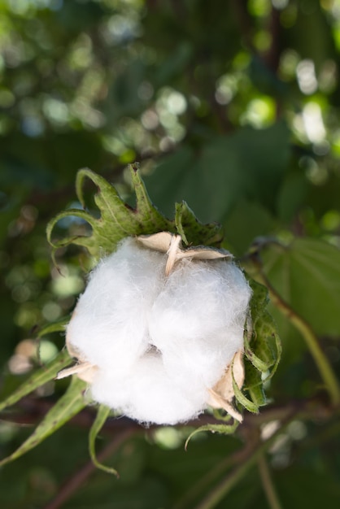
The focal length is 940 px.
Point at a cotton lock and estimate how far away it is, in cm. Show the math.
Pixel: (161, 330)
Edges: (132, 418), (187, 249)
Size in pixels = √((187 − 132)² + (418 − 249)²) = 178 px
Real size ≈ 6.2 cm
Depth = focal length × real size / size in pixels = 940 × 6.2 / 178 = 32.7 cm
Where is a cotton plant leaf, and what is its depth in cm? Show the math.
Pixel: (128, 218)
Edges: (53, 218), (220, 228)
Size in pixels = √((220 − 53)² + (228 − 218)²) = 167 px
Real size ≈ 6.0 cm
Depth = focal length × real size / size in pixels = 940 × 6.0 / 167 = 33.8 cm
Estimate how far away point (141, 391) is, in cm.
33.6
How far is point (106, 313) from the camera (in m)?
0.329
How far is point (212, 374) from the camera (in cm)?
32.7
